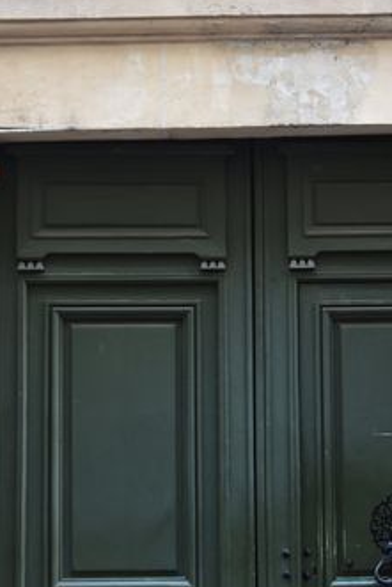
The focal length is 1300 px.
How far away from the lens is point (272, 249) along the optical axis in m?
5.87

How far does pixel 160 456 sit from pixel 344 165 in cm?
155

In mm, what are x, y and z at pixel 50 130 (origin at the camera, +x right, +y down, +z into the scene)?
(-632, -710, 5712)

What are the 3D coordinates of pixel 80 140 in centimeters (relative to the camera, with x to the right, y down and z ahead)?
(-52, -69, 591)

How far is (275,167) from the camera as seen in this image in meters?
5.92

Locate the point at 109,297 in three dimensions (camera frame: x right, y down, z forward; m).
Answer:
(-0.39, 0.02, 5.91)

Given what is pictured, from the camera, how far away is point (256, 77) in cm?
570

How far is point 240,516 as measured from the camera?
5.75 m

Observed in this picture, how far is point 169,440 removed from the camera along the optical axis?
583 centimetres

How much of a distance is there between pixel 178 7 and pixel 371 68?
88 cm

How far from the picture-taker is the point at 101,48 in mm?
5736

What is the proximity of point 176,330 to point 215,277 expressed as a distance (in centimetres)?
30

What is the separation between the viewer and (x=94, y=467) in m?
5.84

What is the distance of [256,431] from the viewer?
5787 millimetres

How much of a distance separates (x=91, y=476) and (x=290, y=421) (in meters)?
0.92

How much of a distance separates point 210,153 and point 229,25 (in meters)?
0.59

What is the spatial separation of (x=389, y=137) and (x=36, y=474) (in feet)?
7.19

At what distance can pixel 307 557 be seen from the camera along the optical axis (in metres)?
5.75
